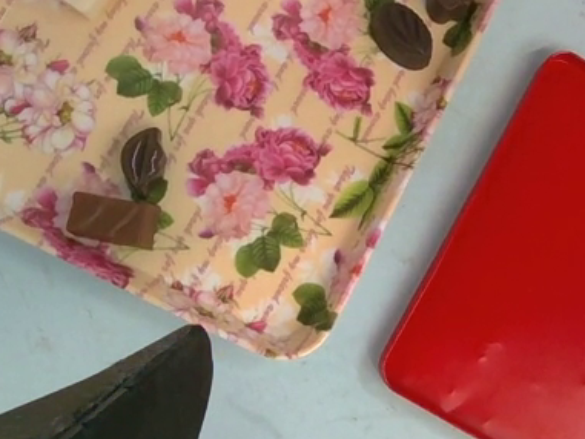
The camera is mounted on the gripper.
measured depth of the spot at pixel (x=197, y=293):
12.7 inches
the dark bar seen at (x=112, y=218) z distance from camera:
12.4 inches
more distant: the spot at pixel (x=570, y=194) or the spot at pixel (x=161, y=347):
the spot at pixel (x=570, y=194)
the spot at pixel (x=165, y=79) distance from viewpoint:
13.3 inches
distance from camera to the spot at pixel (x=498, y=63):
13.6 inches
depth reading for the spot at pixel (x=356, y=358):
12.6 inches
